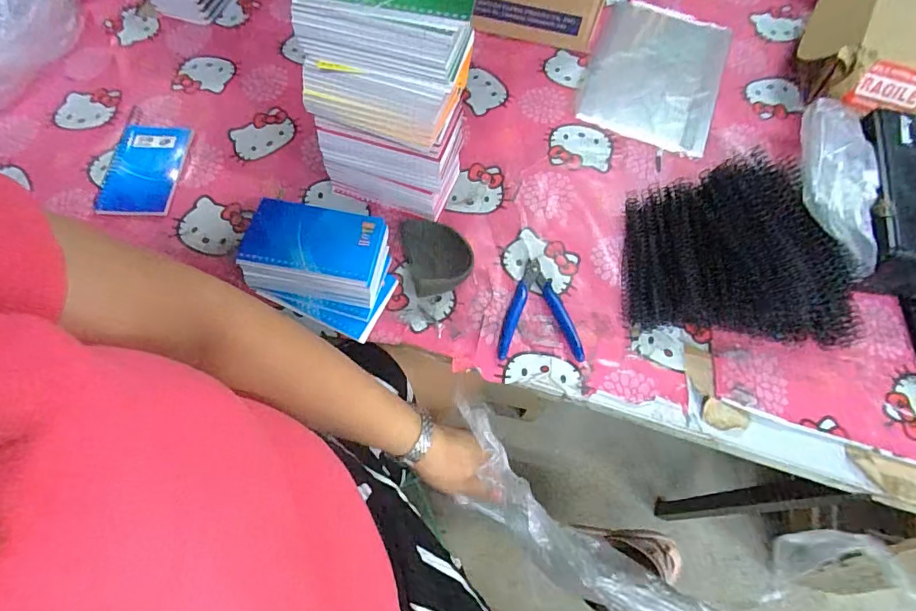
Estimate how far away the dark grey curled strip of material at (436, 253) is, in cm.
52.8
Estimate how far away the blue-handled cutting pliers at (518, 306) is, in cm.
51.7
